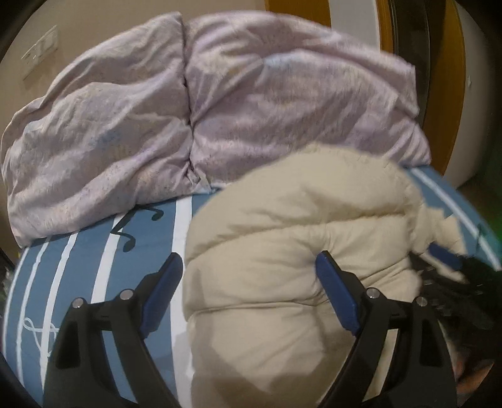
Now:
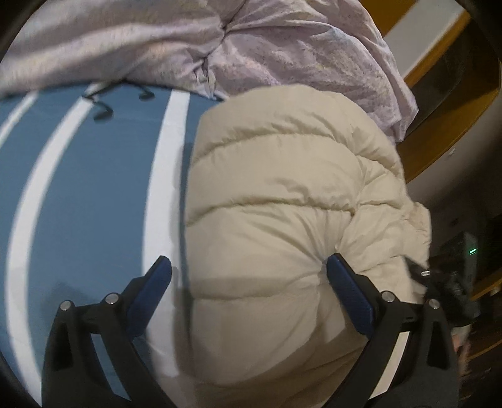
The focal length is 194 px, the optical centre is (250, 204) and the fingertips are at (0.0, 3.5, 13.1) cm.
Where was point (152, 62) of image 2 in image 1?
[146, 187]
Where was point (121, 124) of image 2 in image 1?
[143, 248]
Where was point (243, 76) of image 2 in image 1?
[224, 160]
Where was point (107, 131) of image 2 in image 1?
[134, 258]
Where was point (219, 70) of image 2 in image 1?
[202, 165]
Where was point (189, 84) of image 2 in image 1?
[187, 189]
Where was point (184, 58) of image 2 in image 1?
[169, 171]
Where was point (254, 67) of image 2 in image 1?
[228, 147]
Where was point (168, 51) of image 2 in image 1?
[152, 173]
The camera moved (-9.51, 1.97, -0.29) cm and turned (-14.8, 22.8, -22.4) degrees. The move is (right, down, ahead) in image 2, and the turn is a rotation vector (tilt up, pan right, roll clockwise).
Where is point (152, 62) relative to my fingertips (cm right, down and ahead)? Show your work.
In image 1: (146, 187)
Lens distortion: too large to triangulate
Depth by eye ~ 18.1 cm
Right of the camera ~ -13.1 cm
Down from the camera ~ -18.9 cm
From the fingertips = (right, down, depth) - fingertips = (-13.1, -18.9, 18.1) - (0.0, 3.5, 13.1) = (-13.1, -22.4, 5.0) cm
Between the fingers? no
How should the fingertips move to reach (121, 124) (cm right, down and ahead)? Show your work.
In image 1: (143, 248)
Lens distortion: large, but it mostly cancels out here
Without the rotation = (143, 248) rotated by (14.8, -22.8, 22.4) degrees = (3, 123)
Disparity in x = 3 - 121 = -118 px
Pixels from centre = 3 - 250 = -247 px
Depth = (focal length * move right - pixels from centre * move ahead) / disparity = (194 * (-9.51) - (-247) * (-0.29)) / (-118) = (-1844.94 - 71.63) / (-118) = -1916.57 / (-118) = 16.2 cm
Right of the camera ~ -13.9 cm
Down from the camera ~ -8.7 cm
From the fingertips = (right, down, depth) - fingertips = (-13.9, -8.7, 16.2) - (0.0, 3.5, 13.1) = (-13.9, -12.2, 3.1) cm
Between the fingers? no
